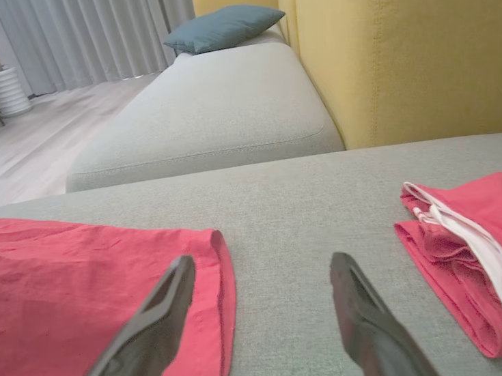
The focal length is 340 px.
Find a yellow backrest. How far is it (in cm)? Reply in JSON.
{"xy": [431, 42], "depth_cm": 45.6}
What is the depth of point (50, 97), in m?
3.496
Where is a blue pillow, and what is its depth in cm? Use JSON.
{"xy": [222, 29], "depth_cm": 152.0}
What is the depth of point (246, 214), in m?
0.332
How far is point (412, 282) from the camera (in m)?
0.235
